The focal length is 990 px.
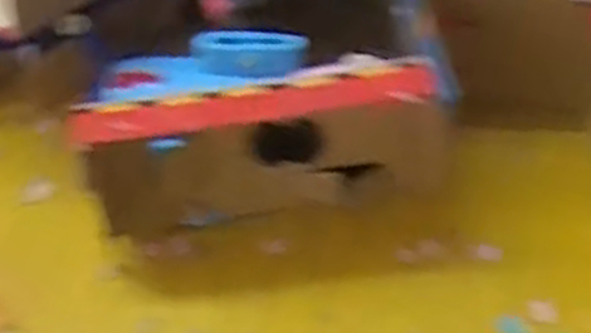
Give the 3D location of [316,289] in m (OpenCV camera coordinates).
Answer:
(0.010, 0.058, 0.460)

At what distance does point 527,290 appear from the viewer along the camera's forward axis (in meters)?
0.446

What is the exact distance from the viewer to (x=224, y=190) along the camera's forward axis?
464 millimetres

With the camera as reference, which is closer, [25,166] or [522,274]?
[522,274]

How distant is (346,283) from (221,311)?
0.196 ft

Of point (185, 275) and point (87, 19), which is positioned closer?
point (185, 275)

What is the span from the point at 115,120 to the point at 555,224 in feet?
0.680

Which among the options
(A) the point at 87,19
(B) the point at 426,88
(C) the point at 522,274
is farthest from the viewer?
(A) the point at 87,19

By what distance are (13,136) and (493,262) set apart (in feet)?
0.877

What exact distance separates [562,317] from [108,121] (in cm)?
21.6

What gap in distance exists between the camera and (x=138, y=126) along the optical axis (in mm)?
414

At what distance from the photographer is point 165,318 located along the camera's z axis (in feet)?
1.476

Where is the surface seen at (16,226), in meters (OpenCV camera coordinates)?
(-0.139, 0.030, 0.492)

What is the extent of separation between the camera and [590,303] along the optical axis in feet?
1.442

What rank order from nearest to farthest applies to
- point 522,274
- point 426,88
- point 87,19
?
point 426,88 < point 522,274 < point 87,19

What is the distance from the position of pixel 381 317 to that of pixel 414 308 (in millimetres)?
16

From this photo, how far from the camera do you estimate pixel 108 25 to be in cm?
52.6

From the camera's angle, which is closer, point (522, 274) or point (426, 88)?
point (426, 88)

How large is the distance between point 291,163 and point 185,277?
73 millimetres

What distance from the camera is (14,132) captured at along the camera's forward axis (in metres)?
0.542

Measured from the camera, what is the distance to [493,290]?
0.450 metres

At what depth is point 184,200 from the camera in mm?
464

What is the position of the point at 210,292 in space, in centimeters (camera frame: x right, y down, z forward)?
(-4.0, 5.9, 45.8)
